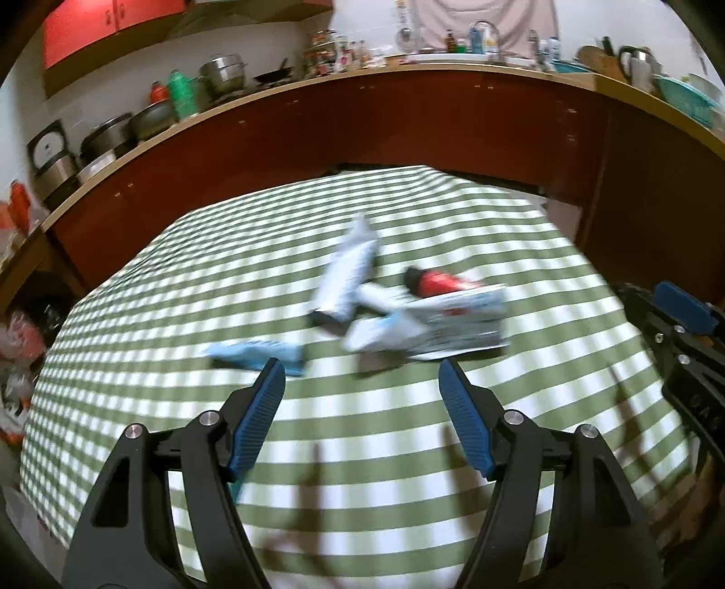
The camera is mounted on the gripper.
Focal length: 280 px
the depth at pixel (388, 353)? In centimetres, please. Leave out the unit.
18.0
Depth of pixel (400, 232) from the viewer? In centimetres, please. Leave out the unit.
27.4
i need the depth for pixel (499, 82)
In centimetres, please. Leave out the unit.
103.7
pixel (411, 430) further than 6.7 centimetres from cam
Yes
